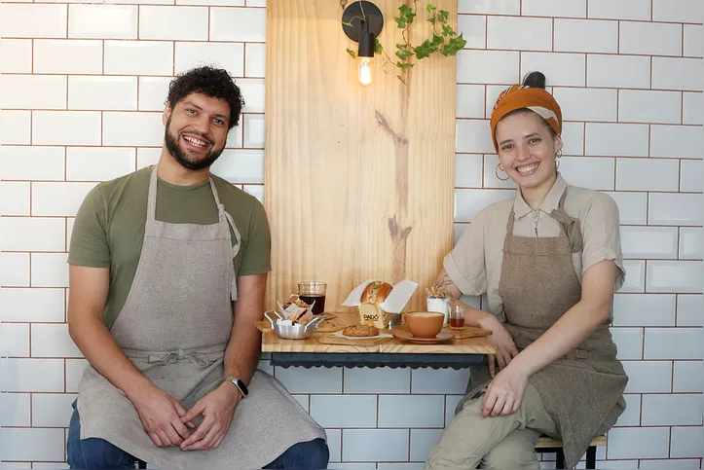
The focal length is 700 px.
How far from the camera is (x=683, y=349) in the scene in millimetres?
2799

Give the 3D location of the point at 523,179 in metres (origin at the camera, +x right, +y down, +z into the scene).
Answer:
(0.58, -0.19, 2.39)

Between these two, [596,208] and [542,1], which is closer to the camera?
[596,208]

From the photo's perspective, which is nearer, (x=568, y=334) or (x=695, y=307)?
(x=568, y=334)

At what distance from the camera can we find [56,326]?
104 inches

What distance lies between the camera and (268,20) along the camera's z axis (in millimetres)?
2615

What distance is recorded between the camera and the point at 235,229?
2426 millimetres

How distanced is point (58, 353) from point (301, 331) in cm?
110

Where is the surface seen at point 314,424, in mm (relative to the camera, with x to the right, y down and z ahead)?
(-120, 599, 2211)

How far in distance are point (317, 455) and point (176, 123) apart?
3.90 ft

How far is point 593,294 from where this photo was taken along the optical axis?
2.19 metres

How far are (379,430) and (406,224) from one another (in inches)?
31.9

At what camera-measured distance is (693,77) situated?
9.07 feet

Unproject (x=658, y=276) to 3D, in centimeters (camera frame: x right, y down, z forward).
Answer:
(122, 17, 279)

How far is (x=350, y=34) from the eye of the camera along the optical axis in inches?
103

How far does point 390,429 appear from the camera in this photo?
2.73 metres

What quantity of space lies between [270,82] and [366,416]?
133cm

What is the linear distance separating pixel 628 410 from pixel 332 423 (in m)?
1.17

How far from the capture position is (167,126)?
2.41 meters

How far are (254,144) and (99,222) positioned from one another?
66 centimetres
